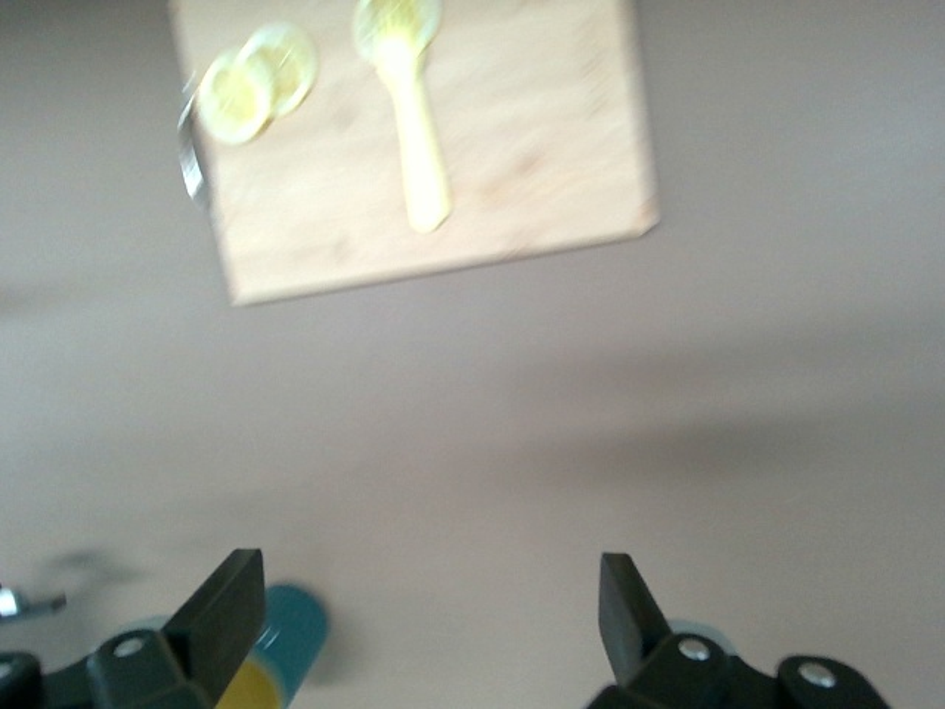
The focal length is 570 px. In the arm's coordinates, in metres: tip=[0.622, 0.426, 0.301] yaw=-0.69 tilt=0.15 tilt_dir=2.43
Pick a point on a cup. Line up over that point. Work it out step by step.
Cup: at (284, 650)
Spot straight below the gripper: (514, 389)
Offset right in the picture ≈ -0.179 m
Offset up in the picture ≈ -0.202 m
Picture right, in the arm's axes = (cos(yaw), sin(yaw)) = (cos(-0.69), sin(-0.69)) = (0.771, -0.637)
Picture up, in the arm's axes = (-sin(yaw), cos(yaw)) = (0.637, 0.771)
Move = offset right × picture right + offset up × picture up = -0.179 × (0.771, -0.637) + (-0.202) × (0.637, 0.771) = (-0.267, -0.042) m
New position = tip + move = (0.622, 0.426) + (-0.267, -0.042) = (0.355, 0.384) m
Length of the move = √((-0.267)² + (-0.042)²) = 0.270 m
Lined up to begin with (within 0.02 m)? 0.270 ≥ 0.02, so no
